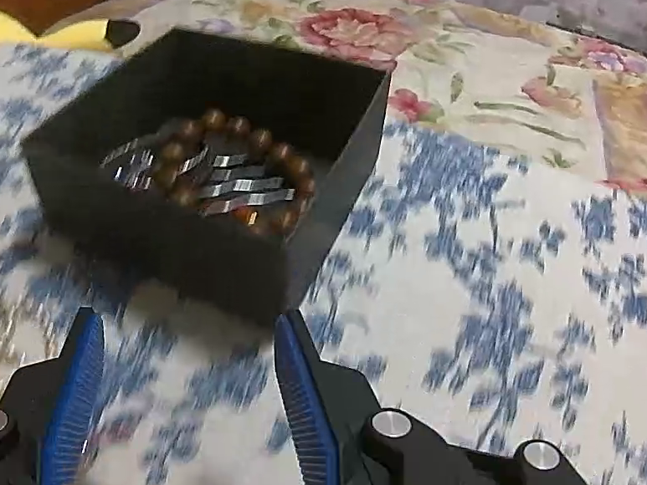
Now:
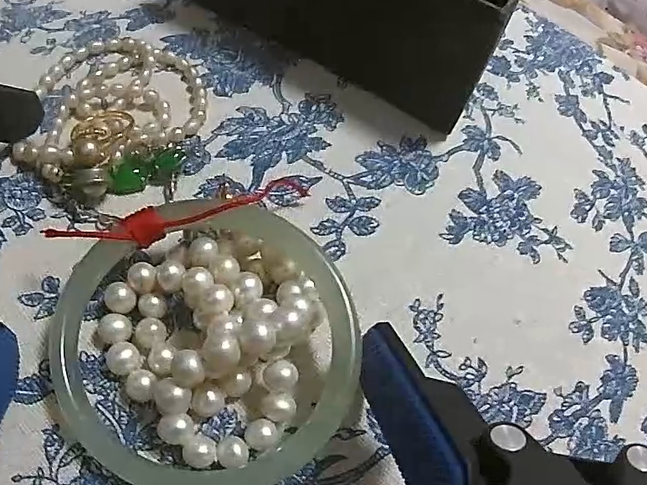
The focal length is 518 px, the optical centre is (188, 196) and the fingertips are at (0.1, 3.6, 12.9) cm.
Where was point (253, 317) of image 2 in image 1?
out of view
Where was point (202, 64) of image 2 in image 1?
[57, 306]
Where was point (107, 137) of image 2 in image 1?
out of view
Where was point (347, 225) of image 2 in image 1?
[169, 454]
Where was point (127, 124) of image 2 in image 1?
out of view
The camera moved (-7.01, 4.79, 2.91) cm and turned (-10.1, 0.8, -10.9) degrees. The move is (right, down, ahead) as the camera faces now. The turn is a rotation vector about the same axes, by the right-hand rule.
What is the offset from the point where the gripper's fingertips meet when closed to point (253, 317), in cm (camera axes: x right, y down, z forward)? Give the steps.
Same point in image 1: out of view, so can't triangulate
Depth by eye ≈ 10.5 cm
Right of the camera = (x - centre x) · depth / focal length = (253 - 188) · 10.5 / 518 = 1.3 cm
Down from the camera = (y - centre y) · depth / focal length = (317 - 196) · 10.5 / 518 = 2.5 cm
Offset = (right, down, depth) - fingertips = (1.3, 2.5, 10.5) - (0.1, 3.6, 12.9) = (1.2, -1.1, -2.4) cm
Between the fingers? maybe
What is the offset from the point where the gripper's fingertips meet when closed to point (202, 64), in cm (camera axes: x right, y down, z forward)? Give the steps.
Same point in image 1: (57, 306)
Lens distortion: small
Corrected for the turn = (57, 306) rotated by (10.1, -0.8, 10.9) degrees = (42, 187)
Parallax in x = 42 - 202 = -160 px
Pixels from centre = 42 - 188 = -146 px
Depth = (focal length · move right - pixels from centre · move ahead) / parallax = (518 · (-7.01) - (-146) · 2.91) / (-160) = (-3631.18 - (-424.86)) / (-160) = -3206.32 / (-160) = 20.0 cm
Right of the camera = (x - centre x) · depth / focal length = (202 - 188) · 20.0 / 518 = 0.5 cm
Down from the camera = (y - centre y) · depth / focal length = (64 - 196) · 20.0 / 518 = -5.1 cm
Offset = (right, down, depth) - fingertips = (0.5, -5.1, 20.0) - (0.1, 3.6, 12.9) = (0.4, -8.7, 7.1) cm
Between the fingers? no
